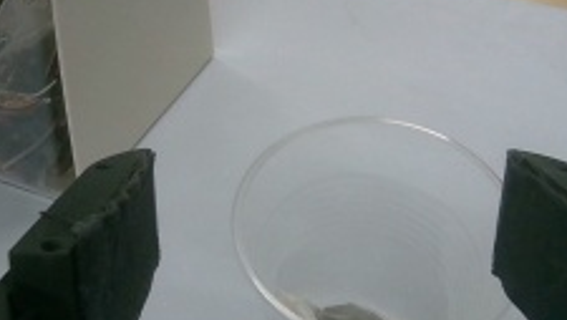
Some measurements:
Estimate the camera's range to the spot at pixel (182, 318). 21.7 centimeters.
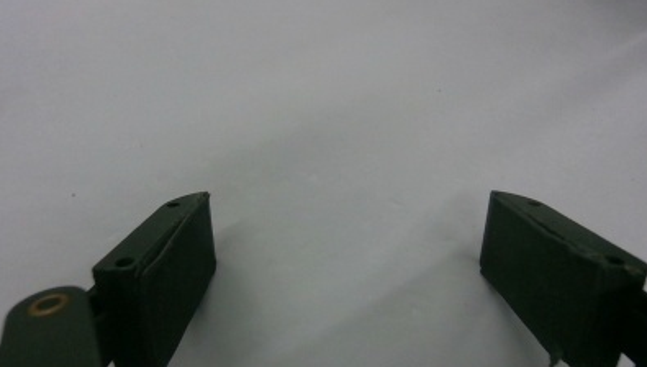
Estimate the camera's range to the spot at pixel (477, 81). 14.7 centimeters.
